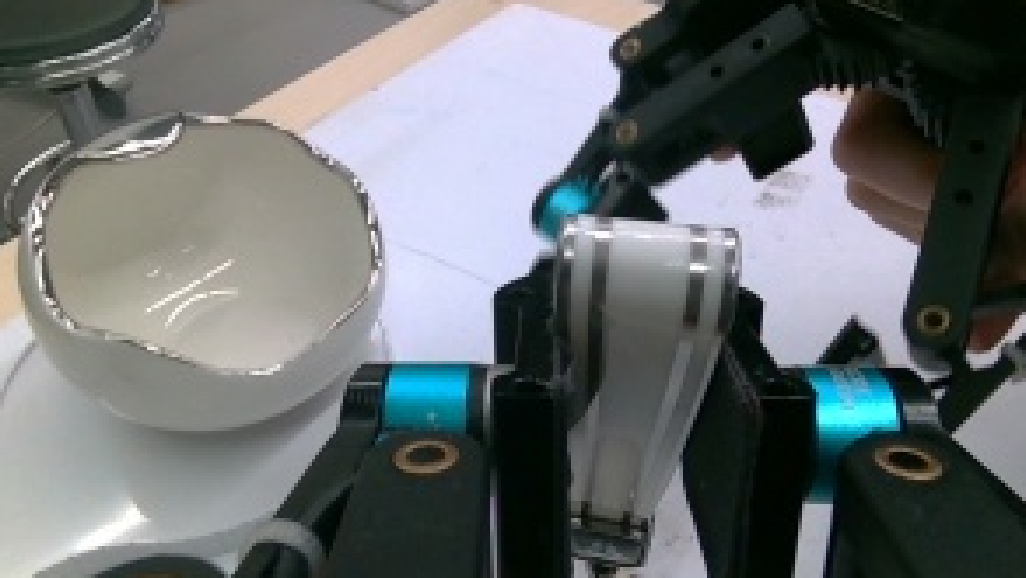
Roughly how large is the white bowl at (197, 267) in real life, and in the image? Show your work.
True size ≈ 12.9 cm
Edges: (201, 117), (201, 429)
Size in pixels = 429 − 117 = 312 px
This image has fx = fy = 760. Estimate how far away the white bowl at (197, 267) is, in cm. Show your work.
Distance from the camera = focal length × true size ÷ size in pixels = 760 × 12.9 ÷ 312 = 31.4 cm
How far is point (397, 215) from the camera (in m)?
0.455
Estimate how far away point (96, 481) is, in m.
0.298
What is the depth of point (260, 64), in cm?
189.1
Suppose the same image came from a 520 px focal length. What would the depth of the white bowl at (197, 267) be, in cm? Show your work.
Distance from the camera = focal length × true size ÷ size in pixels = 520 × 12.9 ÷ 312 = 21.5 cm
